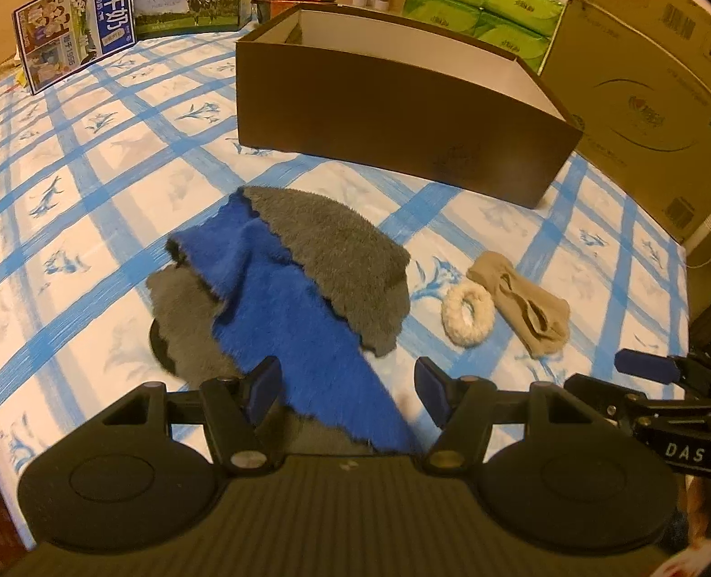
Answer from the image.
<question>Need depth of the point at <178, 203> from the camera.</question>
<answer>267 mm</answer>
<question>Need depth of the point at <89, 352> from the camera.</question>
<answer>182 mm</answer>
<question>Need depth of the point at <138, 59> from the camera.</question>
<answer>451 mm</answer>
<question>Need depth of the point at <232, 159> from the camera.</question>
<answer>306 mm</answer>
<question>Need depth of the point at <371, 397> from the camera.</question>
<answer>182 mm</answer>
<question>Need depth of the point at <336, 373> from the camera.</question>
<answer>185 mm</answer>
